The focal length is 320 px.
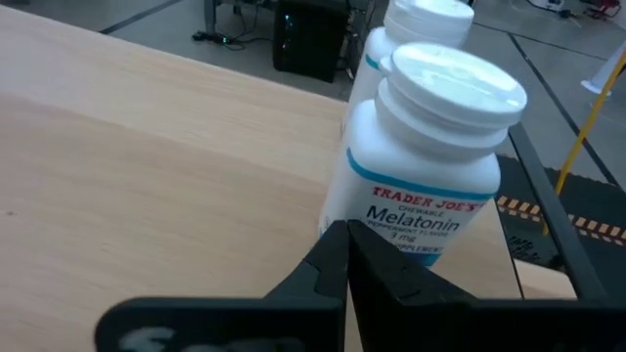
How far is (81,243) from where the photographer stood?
0.385 feet

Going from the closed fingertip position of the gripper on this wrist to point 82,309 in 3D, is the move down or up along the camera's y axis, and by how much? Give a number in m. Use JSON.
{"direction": "down", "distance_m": 0.024}

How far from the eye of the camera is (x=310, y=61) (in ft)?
7.35

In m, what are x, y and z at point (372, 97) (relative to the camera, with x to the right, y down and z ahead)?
(0.031, -0.043, 0.168)

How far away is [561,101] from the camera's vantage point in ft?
9.53

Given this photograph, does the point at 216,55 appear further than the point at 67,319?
Yes

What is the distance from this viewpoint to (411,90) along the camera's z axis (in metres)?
0.09

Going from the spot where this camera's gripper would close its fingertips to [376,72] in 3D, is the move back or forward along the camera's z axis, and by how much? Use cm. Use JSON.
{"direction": "forward", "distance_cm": 5.0}

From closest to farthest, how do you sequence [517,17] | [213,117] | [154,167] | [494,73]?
[494,73] < [154,167] < [213,117] < [517,17]

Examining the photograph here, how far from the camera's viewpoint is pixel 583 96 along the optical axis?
3104 mm

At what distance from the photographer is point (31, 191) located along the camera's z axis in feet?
0.42

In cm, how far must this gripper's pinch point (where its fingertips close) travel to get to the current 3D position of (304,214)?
4.1

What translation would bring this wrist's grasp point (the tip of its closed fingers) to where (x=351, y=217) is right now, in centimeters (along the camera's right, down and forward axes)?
(0.3, -0.5, 0.3)

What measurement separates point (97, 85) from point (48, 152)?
5.9 centimetres

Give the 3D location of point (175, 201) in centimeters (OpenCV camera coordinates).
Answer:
(-6.1, 1.0, 13.9)

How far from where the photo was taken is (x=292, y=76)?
7.405ft

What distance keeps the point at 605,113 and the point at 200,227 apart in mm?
3947

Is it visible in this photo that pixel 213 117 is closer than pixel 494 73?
No

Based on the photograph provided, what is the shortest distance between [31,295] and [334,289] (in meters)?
0.11

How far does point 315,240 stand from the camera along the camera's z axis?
0.14 metres

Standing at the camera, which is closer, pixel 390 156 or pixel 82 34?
pixel 390 156

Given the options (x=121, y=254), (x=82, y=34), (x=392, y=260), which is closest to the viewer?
(x=392, y=260)

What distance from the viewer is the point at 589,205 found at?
184.5 centimetres

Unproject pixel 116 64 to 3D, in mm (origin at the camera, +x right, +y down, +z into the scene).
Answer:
(-129, -74, 205)

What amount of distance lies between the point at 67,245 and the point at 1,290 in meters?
0.02

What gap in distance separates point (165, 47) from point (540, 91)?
3.29m

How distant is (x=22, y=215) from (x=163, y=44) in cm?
254.3
